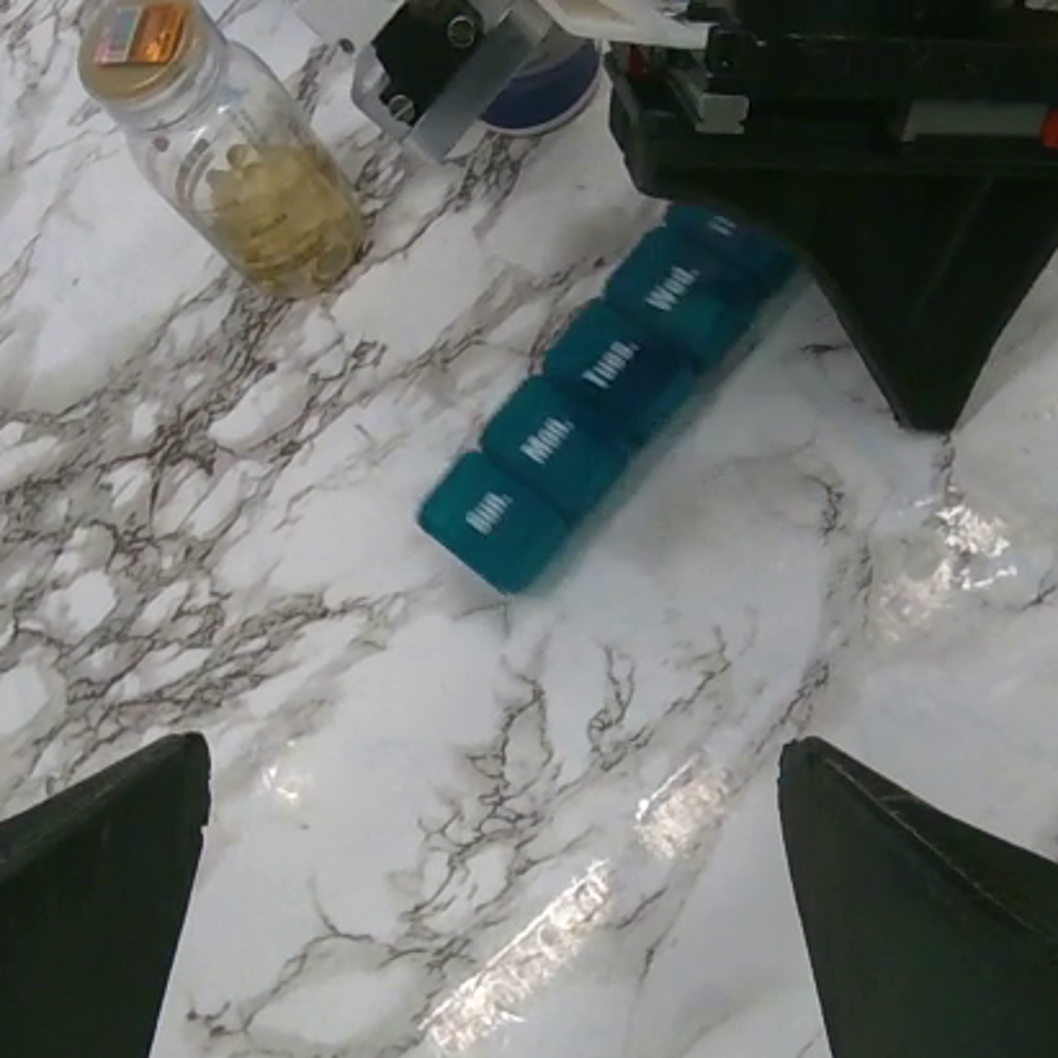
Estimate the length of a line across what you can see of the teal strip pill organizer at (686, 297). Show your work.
Real size ~ 4.0 cm
Edges: (554, 345), (657, 434)
Size in the image = sqrt((657 - 554)**2 + (434 - 345)**2) = 136 px
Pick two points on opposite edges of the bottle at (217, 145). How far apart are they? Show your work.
Real size ~ 4.8 cm
Edges: (158, 188), (288, 95)
Size in the image = sqrt((288 - 158)**2 + (188 - 95)**2) = 160 px
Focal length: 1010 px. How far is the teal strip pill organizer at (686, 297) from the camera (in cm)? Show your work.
Distance from the camera = focal length * real size / size in the image = 1010 * 4.0 / 136 = 29.7 cm
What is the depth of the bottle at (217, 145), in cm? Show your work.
Distance from the camera = focal length * real size / size in the image = 1010 * 4.8 / 160 = 30.3 cm
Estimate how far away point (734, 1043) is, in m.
0.26
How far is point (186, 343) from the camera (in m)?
0.37
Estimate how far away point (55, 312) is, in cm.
38.8
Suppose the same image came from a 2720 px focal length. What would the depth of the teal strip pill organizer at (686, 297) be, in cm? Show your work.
Distance from the camera = focal length * real size / size in the image = 2720 * 4.0 / 136 = 80.0 cm
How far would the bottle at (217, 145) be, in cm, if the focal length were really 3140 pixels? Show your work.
Distance from the camera = focal length * real size / size in the image = 3140 * 4.8 / 160 = 94.2 cm
